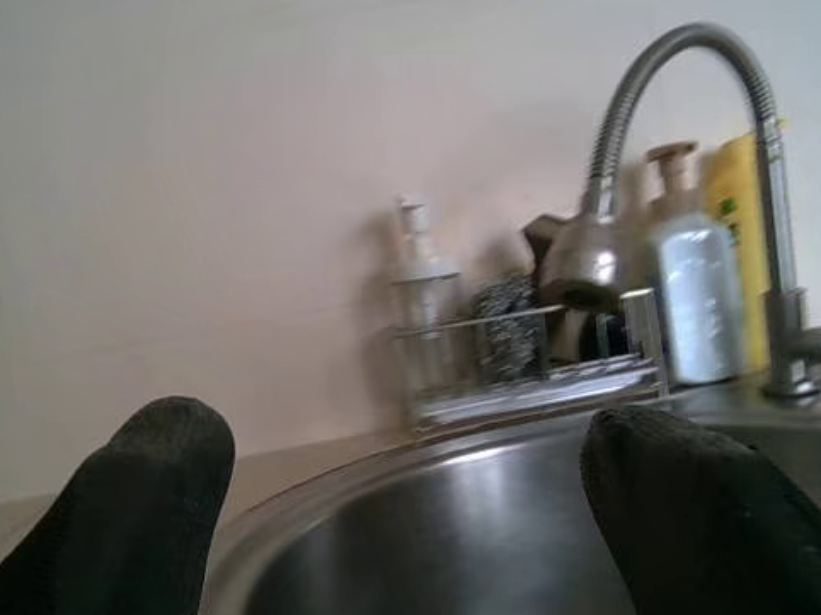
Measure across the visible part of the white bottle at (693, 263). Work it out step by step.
True span ≈ 18.4 cm
Opposite edges: (672, 145), (714, 380)
Span in pixels = √((714 − 672)² + (380 − 145)²) = 239 px
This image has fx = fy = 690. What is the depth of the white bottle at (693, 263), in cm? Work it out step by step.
Depth = focal length × true span / span in pixels = 690 × 18.4 / 239 = 53.1 cm
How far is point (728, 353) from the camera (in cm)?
53.0
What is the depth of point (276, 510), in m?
0.43
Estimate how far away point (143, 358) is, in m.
0.57
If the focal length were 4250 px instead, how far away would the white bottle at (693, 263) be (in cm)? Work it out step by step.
Depth = focal length × true span / span in pixels = 4250 × 18.4 / 239 = 327.2 cm
